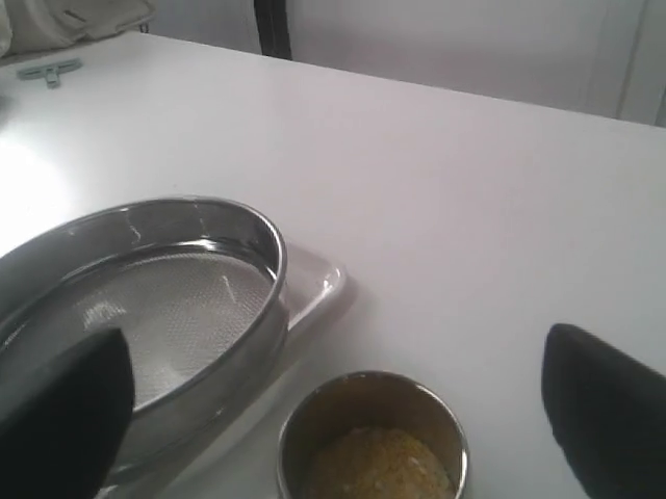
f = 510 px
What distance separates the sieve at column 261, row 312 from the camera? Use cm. It's roughly 27.0 cm from the lens.
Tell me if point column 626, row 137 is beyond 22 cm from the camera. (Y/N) Y
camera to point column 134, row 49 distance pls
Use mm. The camera is 938 mm from point column 134, row 49.
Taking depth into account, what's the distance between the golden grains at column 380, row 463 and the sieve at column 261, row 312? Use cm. My estimate is 9.5 cm.
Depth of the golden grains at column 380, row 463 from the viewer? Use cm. Close to 21.9 cm.
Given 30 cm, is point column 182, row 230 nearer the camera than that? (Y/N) N
